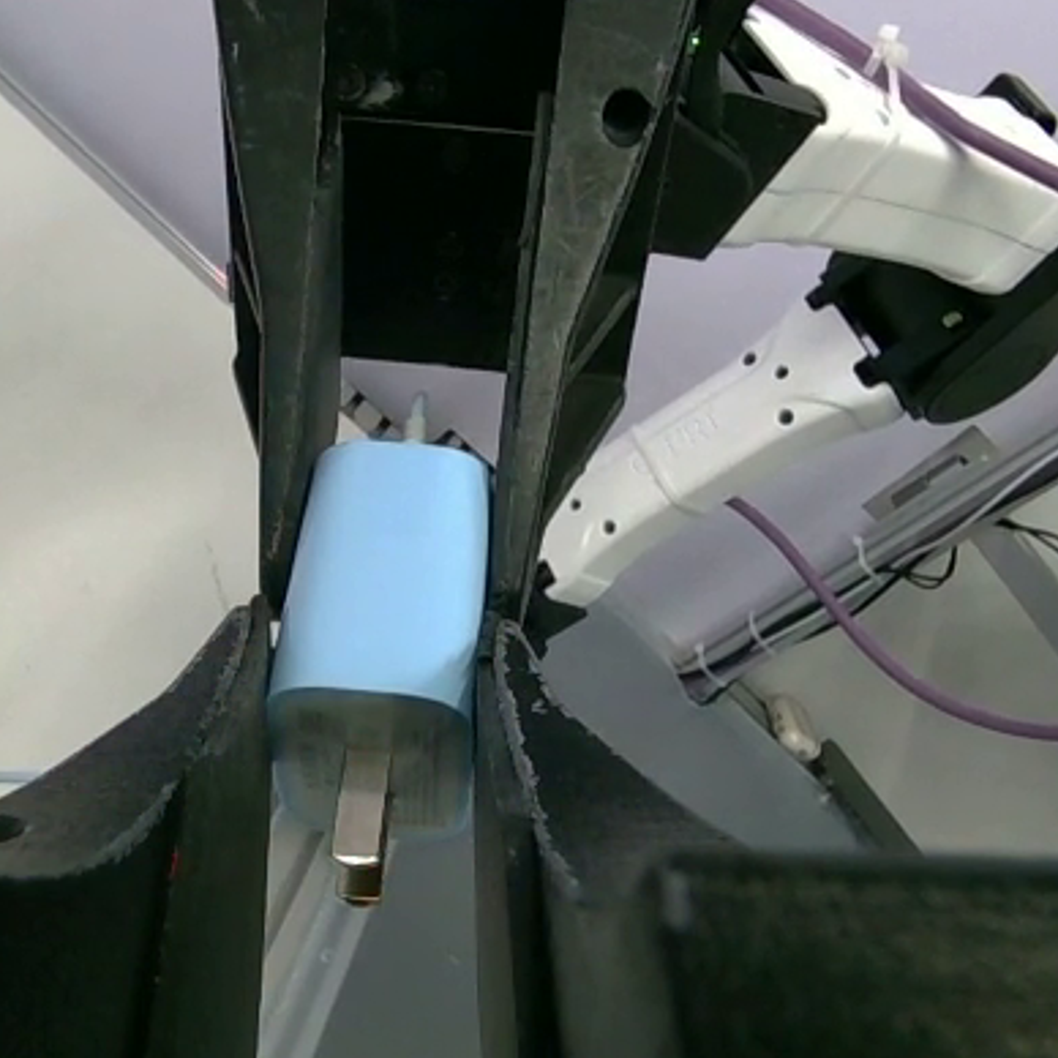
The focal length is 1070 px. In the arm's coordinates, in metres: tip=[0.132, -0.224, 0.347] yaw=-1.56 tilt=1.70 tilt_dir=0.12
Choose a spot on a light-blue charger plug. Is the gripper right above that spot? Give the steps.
Light-blue charger plug: at (388, 587)
Where the gripper would land: (387, 638)
Gap right in the picture ≈ -0.008 m
Gap up in the picture ≈ -0.005 m (measured in the arm's xy plane; from this camera angle, the point appears above the landing spot)
Picture right, in the arm's axes = (cos(yaw), sin(yaw)) = (cos(-1.56), sin(-1.56)) = (0.011, -1.000)
Picture up, in the arm's axes = (-sin(yaw), cos(yaw)) = (1.000, 0.011)
Move = gap right × picture right + gap up × picture up = -0.008 × (0.011, -1.000) + (-0.005) × (1.000, 0.011) = (-0.005, 0.008) m
Target = tip + move = (0.132, -0.224) + (-0.005, 0.008) = (0.127, -0.216) m
Distance to move = √((-0.005)² + 0.008²) = 0.009 m
Lined up (within 0.02 m)? 0.009 < 0.02, so yes
